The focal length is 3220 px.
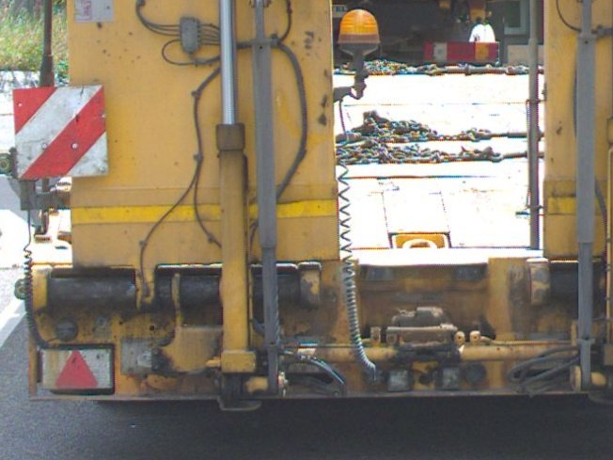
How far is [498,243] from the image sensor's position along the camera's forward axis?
1056 cm

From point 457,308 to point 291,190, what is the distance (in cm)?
73

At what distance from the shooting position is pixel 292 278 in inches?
390

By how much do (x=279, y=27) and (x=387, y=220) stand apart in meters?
1.17

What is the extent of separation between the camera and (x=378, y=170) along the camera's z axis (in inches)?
484

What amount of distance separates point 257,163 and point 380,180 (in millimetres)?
2273

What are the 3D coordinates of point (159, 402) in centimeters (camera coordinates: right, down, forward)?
(-46, 54, 1017)

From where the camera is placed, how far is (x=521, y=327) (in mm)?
10259

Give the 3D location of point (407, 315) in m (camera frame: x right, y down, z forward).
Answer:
(0.32, 0.27, 10.28)

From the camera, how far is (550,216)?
10.9 metres

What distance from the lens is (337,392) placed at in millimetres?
10223

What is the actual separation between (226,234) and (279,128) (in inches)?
15.0

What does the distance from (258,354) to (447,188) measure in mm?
1907

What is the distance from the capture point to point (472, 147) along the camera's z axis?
1403 centimetres

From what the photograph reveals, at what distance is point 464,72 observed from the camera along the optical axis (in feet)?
60.0

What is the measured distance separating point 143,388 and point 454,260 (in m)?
1.09

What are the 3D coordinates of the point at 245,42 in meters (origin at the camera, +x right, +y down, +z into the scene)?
(-0.18, -0.56, 9.74)

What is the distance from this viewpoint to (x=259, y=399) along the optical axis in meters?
9.90
